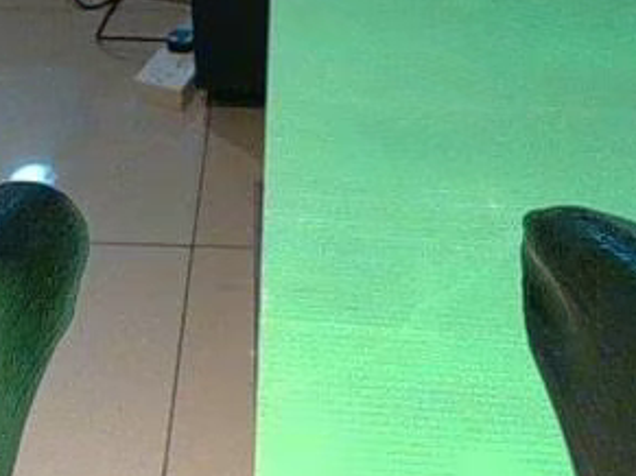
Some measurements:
- When you look at this picture and think about how far things are from the camera, which would you say is nearer, the spot at 311,171 or the spot at 497,14?
= spot at 311,171
- Estimate the camera's range to the spot at 221,175. (in cm)
= 107.3
- Check whether the spot at 359,94 lies at a greater depth than the spot at 178,75.
= no
- depth from camera for the spot at 453,260
(in cm)
= 31.3
- Compute the depth of the spot at 468,265 in camera coordinates. (in cm)
= 31.3
- what is distance between the spot at 311,171 and the spot at 359,94
(in cm)
= 5.4
- Between the spot at 468,265 and the spot at 221,175, what's the distance in cm?
= 78.4
